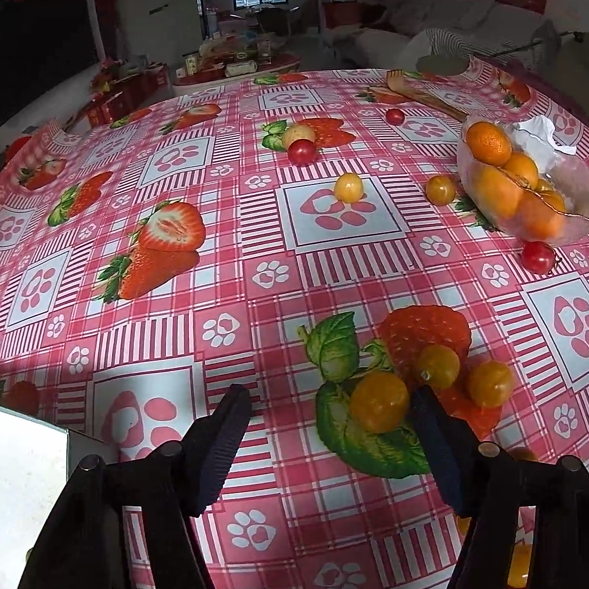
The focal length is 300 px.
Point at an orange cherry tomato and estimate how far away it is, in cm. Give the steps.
Position in the image: (379, 401)
Edge pixels: (360, 425), (401, 378)
Span in pixels = √((401 − 360)² + (425 − 378)²) = 62 px
True span ≈ 2.3 cm
Distance from the camera = focal length × true span / span in pixels = 300 × 2.3 / 62 = 11.1 cm
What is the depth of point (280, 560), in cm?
8.6
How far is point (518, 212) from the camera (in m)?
0.150
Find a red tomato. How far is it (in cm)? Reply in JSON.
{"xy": [538, 257], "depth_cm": 14.9}
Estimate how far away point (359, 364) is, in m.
0.131
